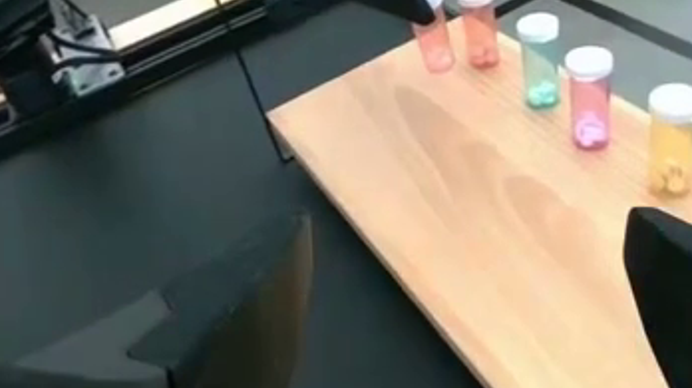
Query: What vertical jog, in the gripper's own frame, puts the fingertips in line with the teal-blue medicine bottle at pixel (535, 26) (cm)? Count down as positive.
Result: 3.3
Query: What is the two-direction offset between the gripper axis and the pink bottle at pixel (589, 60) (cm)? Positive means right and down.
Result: 9.7, 4.3
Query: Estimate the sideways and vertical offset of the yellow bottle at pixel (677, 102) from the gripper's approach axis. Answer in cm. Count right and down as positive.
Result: 13.0, 5.1
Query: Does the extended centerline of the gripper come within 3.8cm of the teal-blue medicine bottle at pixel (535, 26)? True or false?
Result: false
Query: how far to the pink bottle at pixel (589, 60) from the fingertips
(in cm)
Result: 29.0
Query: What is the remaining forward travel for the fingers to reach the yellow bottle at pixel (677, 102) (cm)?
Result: 22.0
